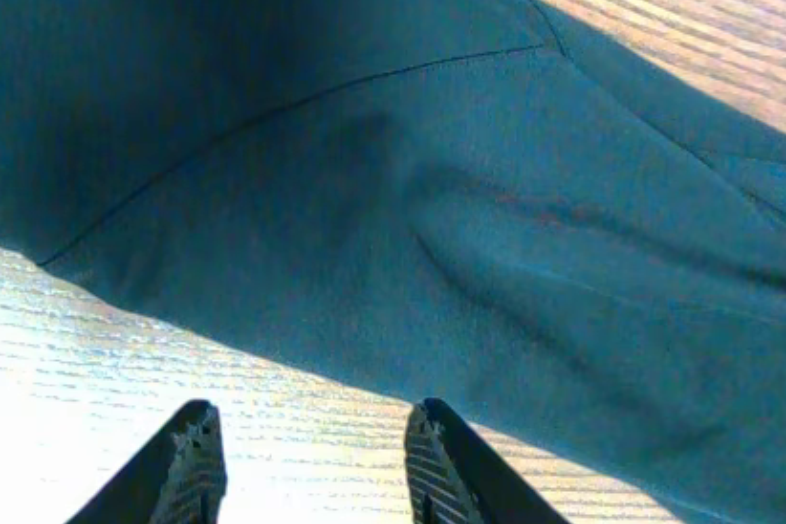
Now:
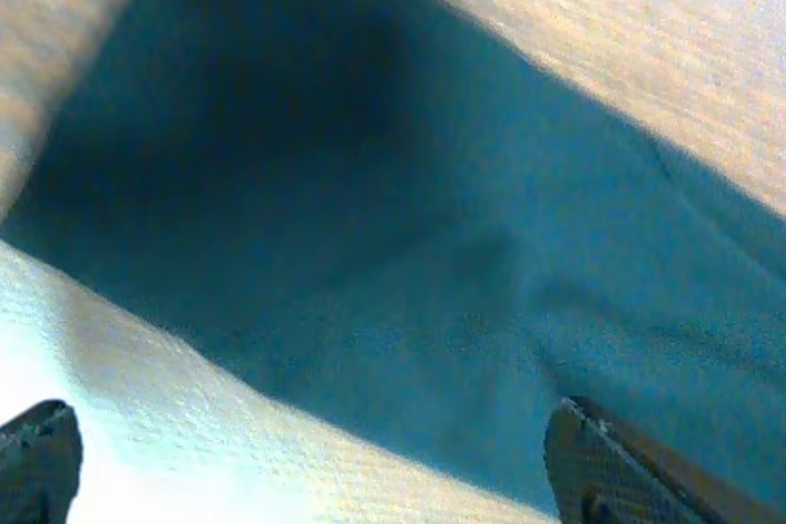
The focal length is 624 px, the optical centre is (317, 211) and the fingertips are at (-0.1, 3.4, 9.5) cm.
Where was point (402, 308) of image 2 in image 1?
[260, 201]
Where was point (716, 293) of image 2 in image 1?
[614, 170]
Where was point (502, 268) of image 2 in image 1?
[374, 154]
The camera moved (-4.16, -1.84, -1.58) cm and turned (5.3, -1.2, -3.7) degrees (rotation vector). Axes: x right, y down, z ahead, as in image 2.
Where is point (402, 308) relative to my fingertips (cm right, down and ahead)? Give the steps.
Same point in image 1: (260, 201)
Lens distortion: small
With the camera's turn undone = (260, 201) rotated by (-5.3, 1.2, 3.7) degrees = (272, 255)
Parallax in x = 272 - 402 = -130 px
Pixels from centre = 272 - 317 = -45 px
Depth = (focal length * move right - pixels from centre * move ahead) / parallax = (624 * (-4.16) - (-45) * (-1.58)) / (-130) = (-2595.84 - 71.1) / (-130) = -2666.94 / (-130) = 20.5 cm
Right of the camera = (x - centre x) * depth / focal length = (402 - 317) * 20.5 / 624 = 2.8 cm
Down from the camera = (y - centre y) * depth / focal length = (308 - 211) * 20.5 / 624 = 3.2 cm
Offset = (right, down, depth) - fingertips = (2.8, 3.2, 20.5) - (-0.1, 3.4, 9.5) = (2.9, -0.2, 11.0) cm
Would the fingertips close on that exact spot? no
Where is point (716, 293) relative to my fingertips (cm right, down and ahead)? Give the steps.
Same point in image 1: (614, 170)
Lens distortion: small
With the camera's turn undone = (614, 170) rotated by (-5.3, 1.2, 3.7) degrees = (630, 247)
Parallax in x = 630 - 716 = -86 px
Pixels from centre = 630 - 317 = 313 px
Depth = (focal length * move right - pixels from centre * move ahead) / parallax = (624 * (-4.16) - 313 * (-1.58)) / (-86) = (-2595.84 - (-494.54)) / (-86) = -2101.3 / (-86) = 24.4 cm
Right of the camera: about 15.8 cm
Down from the camera: about 3.3 cm
Offset = (right, down, depth) - fingertips = (15.8, 3.3, 24.4) - (-0.1, 3.4, 9.5) = (15.9, -0.1, 14.9) cm
Would the fingertips close on that exact spot? no
